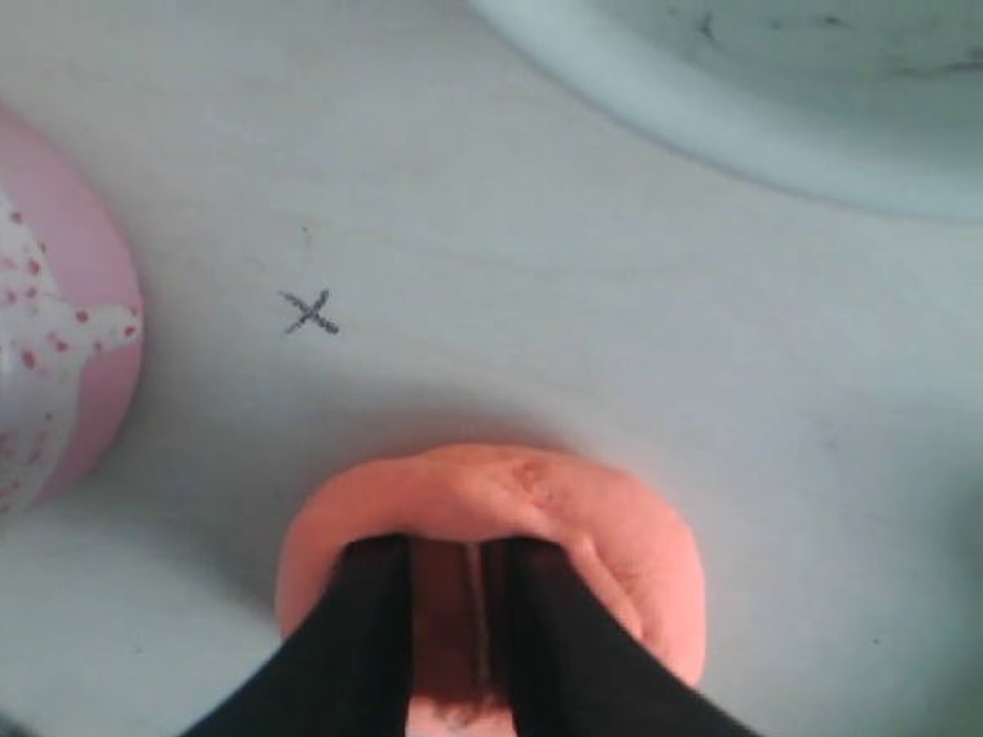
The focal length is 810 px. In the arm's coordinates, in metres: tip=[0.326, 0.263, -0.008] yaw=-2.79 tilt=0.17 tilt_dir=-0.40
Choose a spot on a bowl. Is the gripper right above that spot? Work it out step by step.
Bowl: pixel (881, 128)
Where the gripper would land: (462, 592)
Gap right in the picture ≈ 0.037 m
Gap up in the picture ≈ 0.065 m
Picture right, in the arm's axes = (cos(yaw), sin(yaw)) = (cos(-2.79), sin(-2.79)) = (-0.939, -0.344)
Picture up, in the arm's axes = (-sin(yaw), cos(yaw)) = (0.344, -0.939)
Move = gap right · picture right + gap up · picture up = 0.037 · (-0.939, -0.344) + 0.065 · (0.344, -0.939) = (-0.012, -0.074) m
New position = tip + move = (0.326, 0.263) + (-0.012, -0.074) = (0.314, 0.189) m
Distance to move = √((-0.012)² + (-0.074)²) = 0.075 m
Lined up (within 0.02 m)? 0.075 ≥ 0.02, so no
